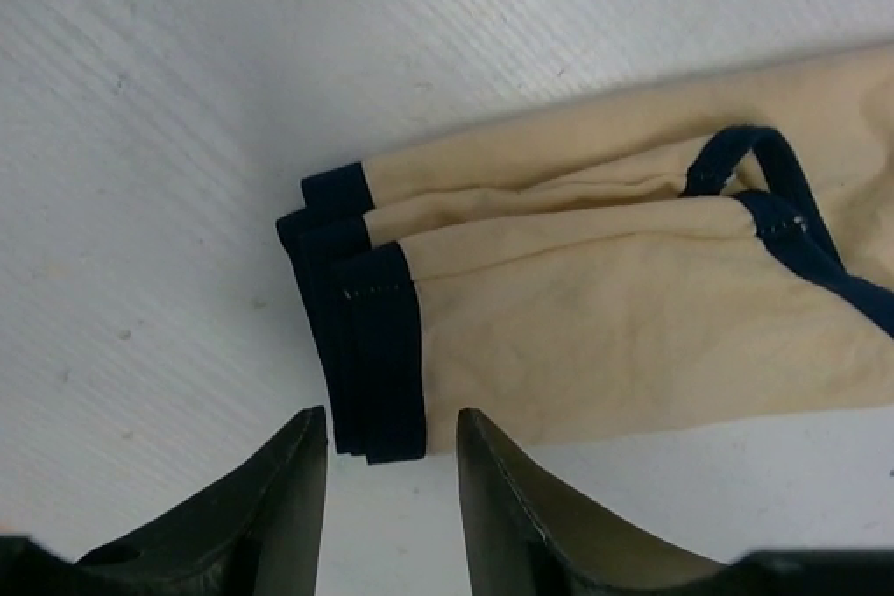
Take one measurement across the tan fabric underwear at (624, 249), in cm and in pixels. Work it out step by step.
True size ≈ 8.5 cm
Edge pixels: (605, 96), (647, 430)
Size in the image = √((647 − 605)² + (430 − 96)²) = 337 px
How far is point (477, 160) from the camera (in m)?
0.160
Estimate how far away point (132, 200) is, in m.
0.163
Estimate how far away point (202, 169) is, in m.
0.162
